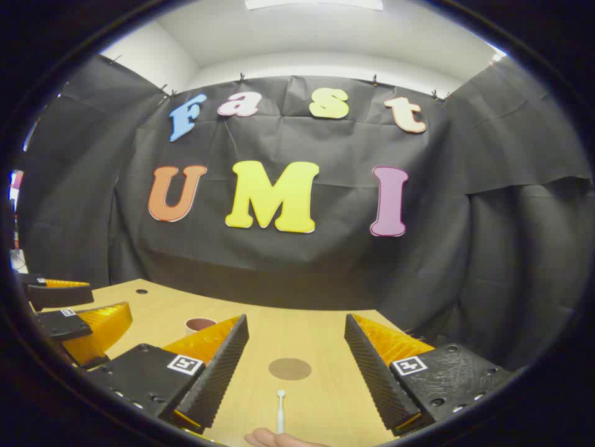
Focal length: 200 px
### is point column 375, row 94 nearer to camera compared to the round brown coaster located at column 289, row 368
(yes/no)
no

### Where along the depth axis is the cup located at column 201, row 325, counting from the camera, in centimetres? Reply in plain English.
Along the camera's viewing axis, the cup located at column 201, row 325 is 37.8 centimetres out.

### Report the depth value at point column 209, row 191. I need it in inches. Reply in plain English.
The distance between the lens and point column 209, row 191 is 31.3 inches.

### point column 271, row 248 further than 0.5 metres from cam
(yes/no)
yes

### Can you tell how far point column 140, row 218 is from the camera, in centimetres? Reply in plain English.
The depth of point column 140, row 218 is 77.9 centimetres.

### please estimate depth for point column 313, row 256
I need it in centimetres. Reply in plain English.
Looking through the camera, point column 313, row 256 is about 73.9 centimetres away.

